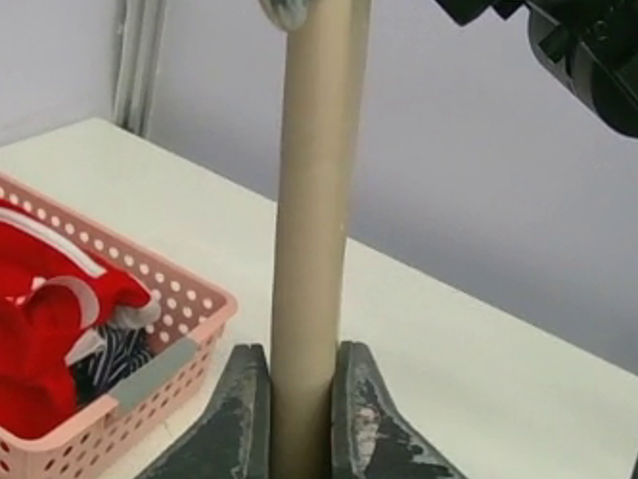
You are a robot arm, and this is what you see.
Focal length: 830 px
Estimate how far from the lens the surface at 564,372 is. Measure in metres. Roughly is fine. 0.77
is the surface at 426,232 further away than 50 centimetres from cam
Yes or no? Yes.
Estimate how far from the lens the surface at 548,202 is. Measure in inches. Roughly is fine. 33
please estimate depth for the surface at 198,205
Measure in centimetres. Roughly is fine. 88
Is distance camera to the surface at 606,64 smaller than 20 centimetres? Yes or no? No.
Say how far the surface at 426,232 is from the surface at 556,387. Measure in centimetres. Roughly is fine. 24
